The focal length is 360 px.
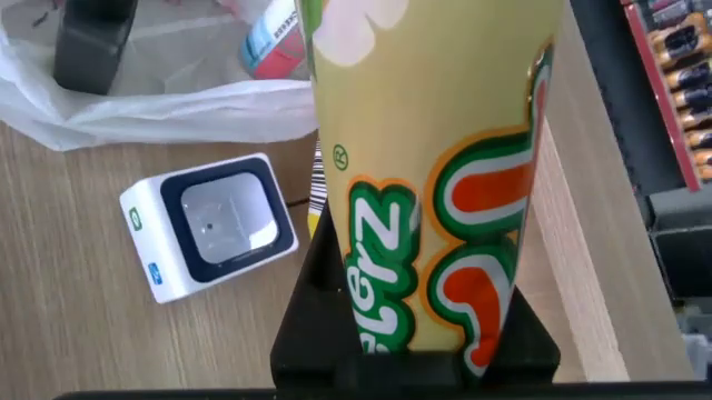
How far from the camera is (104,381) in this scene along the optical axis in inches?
10.63

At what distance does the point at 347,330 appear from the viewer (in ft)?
0.247

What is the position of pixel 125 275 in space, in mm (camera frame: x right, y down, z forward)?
(-188, 63, 295)

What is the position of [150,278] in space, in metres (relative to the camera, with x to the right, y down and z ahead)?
(-0.166, 0.066, 0.294)

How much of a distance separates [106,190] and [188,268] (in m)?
0.102

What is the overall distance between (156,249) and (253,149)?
158 millimetres

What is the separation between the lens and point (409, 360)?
63 millimetres

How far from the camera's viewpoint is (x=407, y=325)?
65 millimetres

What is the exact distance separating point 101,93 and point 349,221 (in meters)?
0.325

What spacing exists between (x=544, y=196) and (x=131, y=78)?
0.372 meters

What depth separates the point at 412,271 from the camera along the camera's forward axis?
6.1 centimetres

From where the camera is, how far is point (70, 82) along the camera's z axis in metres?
0.278

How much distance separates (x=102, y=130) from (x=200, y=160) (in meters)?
0.082

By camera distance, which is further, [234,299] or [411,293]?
[234,299]

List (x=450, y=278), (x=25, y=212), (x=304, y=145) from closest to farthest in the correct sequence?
(x=450, y=278) → (x=25, y=212) → (x=304, y=145)

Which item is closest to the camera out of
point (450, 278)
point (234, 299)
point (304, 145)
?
point (450, 278)

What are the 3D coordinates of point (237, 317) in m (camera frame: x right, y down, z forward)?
(-0.112, 0.114, 0.345)

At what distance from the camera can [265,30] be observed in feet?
1.160

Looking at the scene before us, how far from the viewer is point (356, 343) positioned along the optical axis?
0.240 ft

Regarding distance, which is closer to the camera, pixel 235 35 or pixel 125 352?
pixel 125 352

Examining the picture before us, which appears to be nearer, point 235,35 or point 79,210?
point 79,210

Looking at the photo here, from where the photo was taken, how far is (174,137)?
1.092 feet

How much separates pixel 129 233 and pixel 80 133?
0.296 ft
